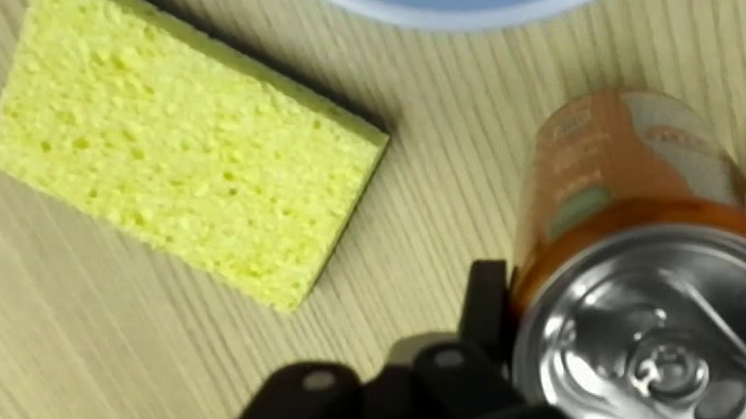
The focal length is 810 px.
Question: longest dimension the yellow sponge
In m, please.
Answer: approximately 0.110 m

